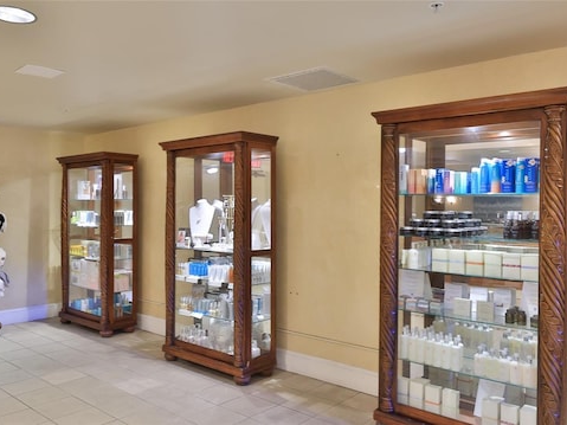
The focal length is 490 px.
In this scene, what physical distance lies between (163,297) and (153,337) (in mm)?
491

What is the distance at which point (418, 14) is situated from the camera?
2637mm

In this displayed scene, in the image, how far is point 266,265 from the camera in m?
4.56

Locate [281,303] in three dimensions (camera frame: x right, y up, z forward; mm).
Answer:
(-25, -895, 4782)

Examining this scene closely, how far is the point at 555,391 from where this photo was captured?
2731 millimetres

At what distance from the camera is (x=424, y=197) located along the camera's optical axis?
3.37 meters

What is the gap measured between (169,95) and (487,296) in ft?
10.5

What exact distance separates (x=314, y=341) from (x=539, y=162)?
99.2 inches

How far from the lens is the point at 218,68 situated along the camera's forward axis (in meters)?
3.65

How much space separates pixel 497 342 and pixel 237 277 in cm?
217

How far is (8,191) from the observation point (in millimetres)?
6479

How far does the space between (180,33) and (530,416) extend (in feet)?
10.0

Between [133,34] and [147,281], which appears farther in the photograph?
[147,281]

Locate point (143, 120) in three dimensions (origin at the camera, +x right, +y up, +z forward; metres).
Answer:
(-1.70, 1.13, 5.88)

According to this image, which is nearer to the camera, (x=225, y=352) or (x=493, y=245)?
(x=493, y=245)

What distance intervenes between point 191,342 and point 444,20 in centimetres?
363

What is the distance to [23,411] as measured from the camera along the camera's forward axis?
3.68m

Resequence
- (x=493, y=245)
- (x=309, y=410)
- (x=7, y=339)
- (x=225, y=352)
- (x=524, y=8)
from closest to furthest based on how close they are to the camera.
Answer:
(x=524, y=8), (x=493, y=245), (x=309, y=410), (x=225, y=352), (x=7, y=339)

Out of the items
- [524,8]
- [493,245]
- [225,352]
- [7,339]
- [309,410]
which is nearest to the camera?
[524,8]

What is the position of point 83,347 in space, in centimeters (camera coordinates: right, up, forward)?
(-225, -152, 540)

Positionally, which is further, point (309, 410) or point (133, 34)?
point (309, 410)

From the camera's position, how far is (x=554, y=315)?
274 cm

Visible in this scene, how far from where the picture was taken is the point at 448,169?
130 inches
